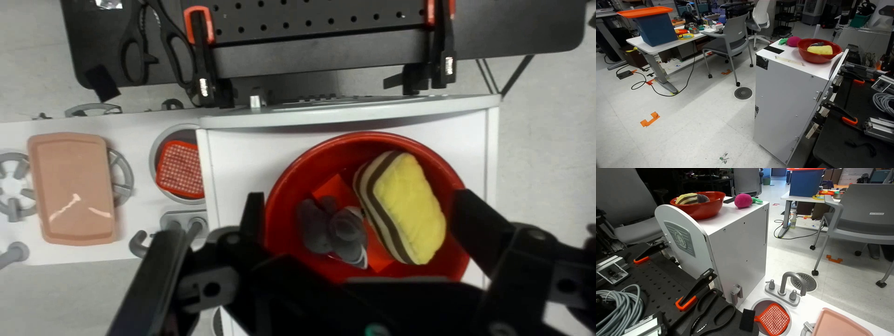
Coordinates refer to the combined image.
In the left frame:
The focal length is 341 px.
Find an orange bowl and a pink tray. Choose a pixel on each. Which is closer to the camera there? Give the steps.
Orange bowl: at (367, 137), depth ≈ 24.1 cm
Pink tray: at (72, 187), depth ≈ 66.9 cm
Comparison: 24.1 < 66.9
Answer: orange bowl
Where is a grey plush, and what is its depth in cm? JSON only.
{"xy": [338, 228], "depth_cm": 25.2}
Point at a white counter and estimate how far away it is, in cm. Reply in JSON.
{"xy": [232, 164], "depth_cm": 29.7}
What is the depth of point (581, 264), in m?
0.111
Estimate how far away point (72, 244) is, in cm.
68.8
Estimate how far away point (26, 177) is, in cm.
67.3
